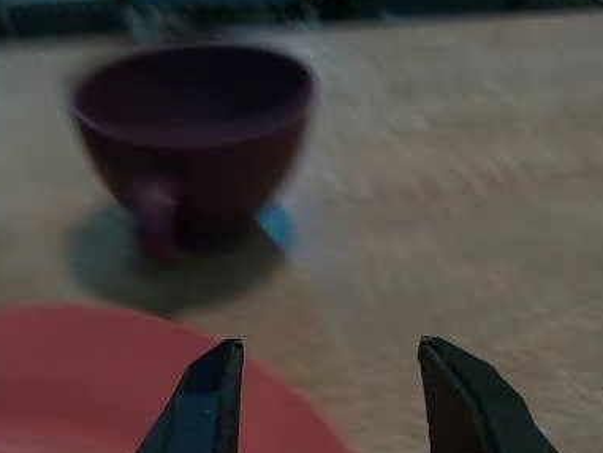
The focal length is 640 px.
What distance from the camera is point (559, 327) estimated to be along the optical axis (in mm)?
227

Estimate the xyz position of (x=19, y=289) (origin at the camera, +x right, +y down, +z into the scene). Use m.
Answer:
(-0.106, 0.023, 0.233)

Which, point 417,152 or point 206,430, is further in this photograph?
point 417,152

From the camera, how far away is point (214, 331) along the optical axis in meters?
0.219

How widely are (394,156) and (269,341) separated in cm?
15.6

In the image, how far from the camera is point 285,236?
272mm

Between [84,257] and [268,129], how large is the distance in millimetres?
95

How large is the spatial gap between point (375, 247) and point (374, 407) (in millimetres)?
96

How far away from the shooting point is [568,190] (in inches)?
12.29

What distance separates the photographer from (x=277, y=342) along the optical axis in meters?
0.215

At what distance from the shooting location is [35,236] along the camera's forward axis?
264 mm

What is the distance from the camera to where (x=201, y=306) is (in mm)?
231

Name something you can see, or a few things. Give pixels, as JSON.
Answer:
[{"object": "cup", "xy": [192, 133]}]

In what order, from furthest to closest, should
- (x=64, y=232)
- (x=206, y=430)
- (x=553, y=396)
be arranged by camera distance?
1. (x=64, y=232)
2. (x=553, y=396)
3. (x=206, y=430)

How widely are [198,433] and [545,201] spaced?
26.0 centimetres

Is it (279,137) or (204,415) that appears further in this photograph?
(279,137)

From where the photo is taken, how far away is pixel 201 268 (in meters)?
0.251

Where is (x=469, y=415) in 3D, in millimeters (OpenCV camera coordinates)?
(23, 26, 88)
